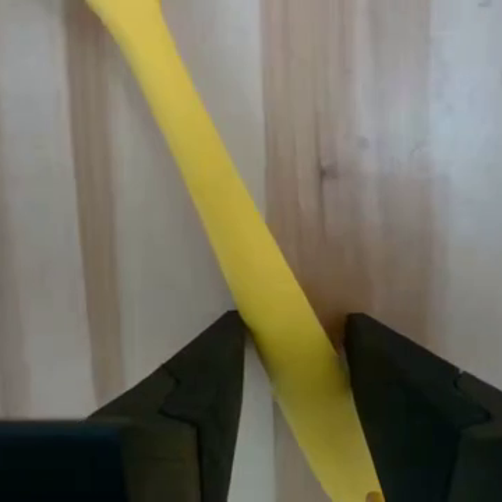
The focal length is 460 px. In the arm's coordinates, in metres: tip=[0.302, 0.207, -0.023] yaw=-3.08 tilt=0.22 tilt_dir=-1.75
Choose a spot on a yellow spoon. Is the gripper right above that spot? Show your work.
Yellow spoon: pixel (311, 385)
Where the gripper would land: (298, 329)
Offset right in the picture: about 0.001 m
Offset up in the picture: about -0.007 m
Picture right, in the arm's axes = (cos(yaw), sin(yaw)) = (cos(-3.08), sin(-3.08)) = (-0.998, -0.062)
Picture up, in the arm's axes = (-sin(yaw), cos(yaw)) = (0.062, -0.998)
Move = offset right * picture right + offset up * picture up = 0.001 * (-0.998, -0.062) + (-0.007) * (0.062, -0.998) = (-0.001, 0.007) m
Target = tip + move = (0.302, 0.207) + (-0.001, 0.007) = (0.301, 0.214) m
Length of the move = sqrt((-0.001)^2 + 0.007^2) = 0.007 m
Lined up (within 0.02 m)? 0.007 < 0.02, so yes
